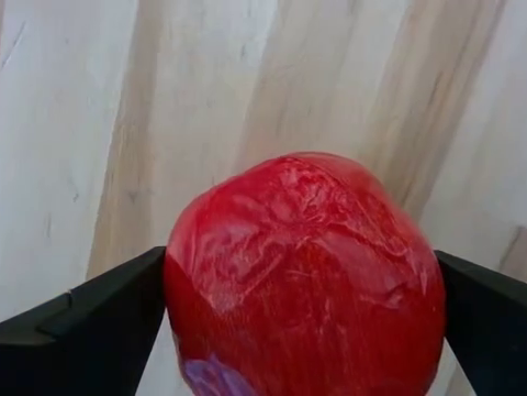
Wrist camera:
How far is the glossy red fruit @ column 306, row 264 from my fingertips? The distance separating the glossy red fruit @ column 306, row 264 from the fingertips is 3.5 centimetres.
